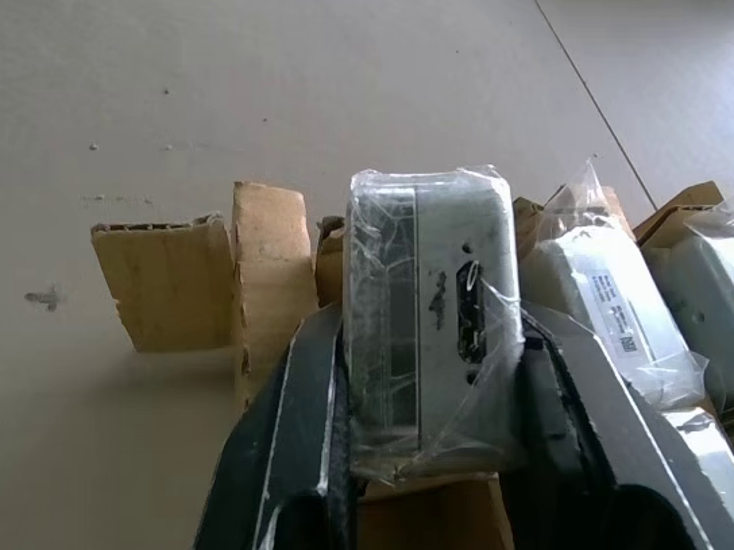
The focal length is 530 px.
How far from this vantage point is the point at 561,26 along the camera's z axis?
25.0 cm

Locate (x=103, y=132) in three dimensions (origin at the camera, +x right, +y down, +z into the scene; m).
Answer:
(-0.085, -0.046, 0.171)

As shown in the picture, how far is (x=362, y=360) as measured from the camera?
2.87 inches

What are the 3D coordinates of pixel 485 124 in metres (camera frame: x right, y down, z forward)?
(0.046, -0.059, 0.207)

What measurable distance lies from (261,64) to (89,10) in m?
0.066

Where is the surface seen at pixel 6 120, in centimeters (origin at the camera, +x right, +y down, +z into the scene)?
(-11.3, -4.8, 16.6)

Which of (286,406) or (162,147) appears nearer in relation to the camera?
(286,406)

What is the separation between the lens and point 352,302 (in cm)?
7.6

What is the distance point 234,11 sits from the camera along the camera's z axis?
0.211 m

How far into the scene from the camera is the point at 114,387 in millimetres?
130

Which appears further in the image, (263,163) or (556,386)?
(263,163)

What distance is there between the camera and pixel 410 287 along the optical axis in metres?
0.075

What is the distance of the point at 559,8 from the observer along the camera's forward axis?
0.257 metres

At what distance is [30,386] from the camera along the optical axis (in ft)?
0.418

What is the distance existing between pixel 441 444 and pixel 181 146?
5.56 inches

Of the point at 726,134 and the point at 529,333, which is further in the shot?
the point at 726,134

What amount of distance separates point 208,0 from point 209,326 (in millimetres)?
149

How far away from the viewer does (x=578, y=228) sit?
12.2cm

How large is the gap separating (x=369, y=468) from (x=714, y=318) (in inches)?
3.72

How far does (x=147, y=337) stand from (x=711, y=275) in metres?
0.135

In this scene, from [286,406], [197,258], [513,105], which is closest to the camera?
[286,406]

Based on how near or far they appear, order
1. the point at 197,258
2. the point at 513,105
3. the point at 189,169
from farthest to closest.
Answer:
the point at 513,105, the point at 189,169, the point at 197,258

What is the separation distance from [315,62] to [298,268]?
119 millimetres
